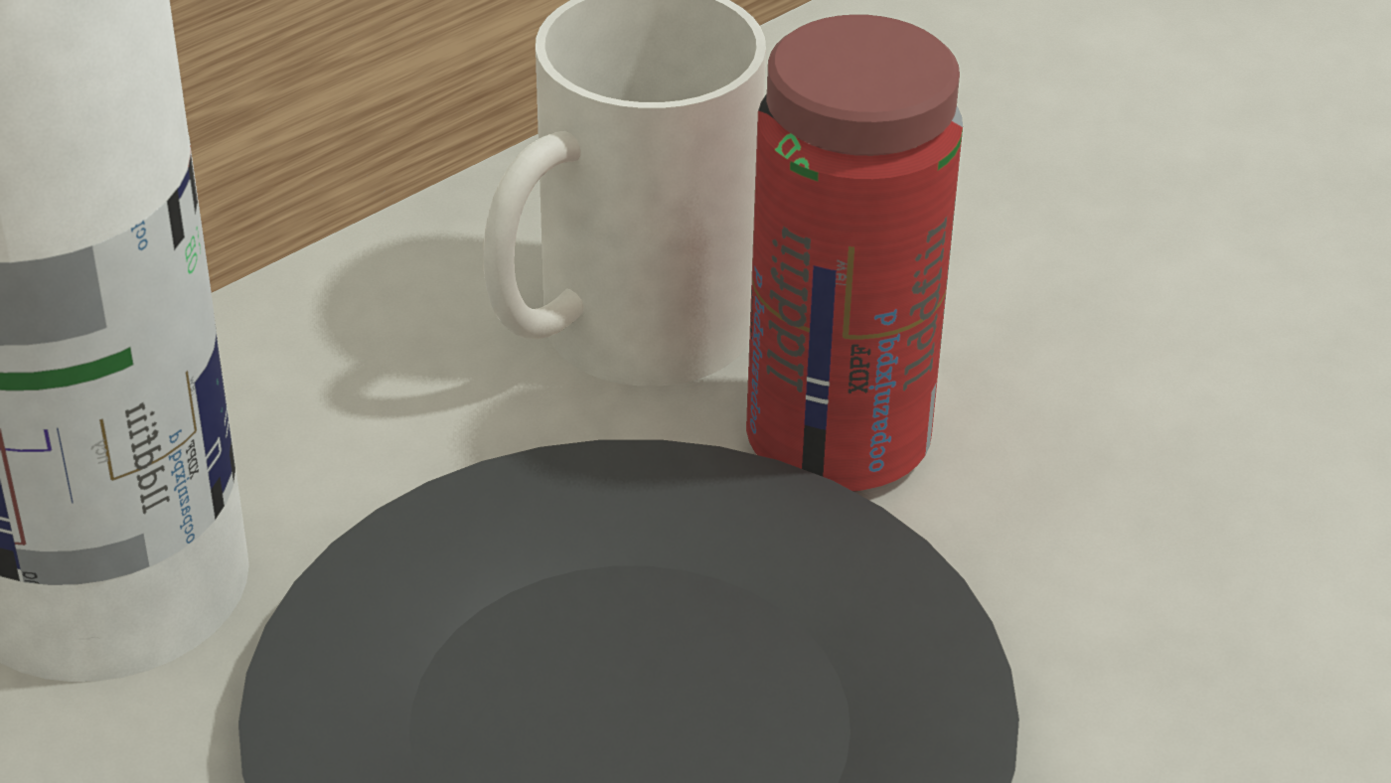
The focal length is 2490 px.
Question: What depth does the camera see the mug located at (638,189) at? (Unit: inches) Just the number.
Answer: 31

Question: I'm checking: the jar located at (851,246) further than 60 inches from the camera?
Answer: No

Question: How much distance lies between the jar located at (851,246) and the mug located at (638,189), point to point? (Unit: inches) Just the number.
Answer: 3

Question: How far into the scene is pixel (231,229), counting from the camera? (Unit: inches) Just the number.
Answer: 77

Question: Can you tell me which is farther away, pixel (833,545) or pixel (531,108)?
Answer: pixel (531,108)

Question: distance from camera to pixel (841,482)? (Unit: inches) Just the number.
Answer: 31

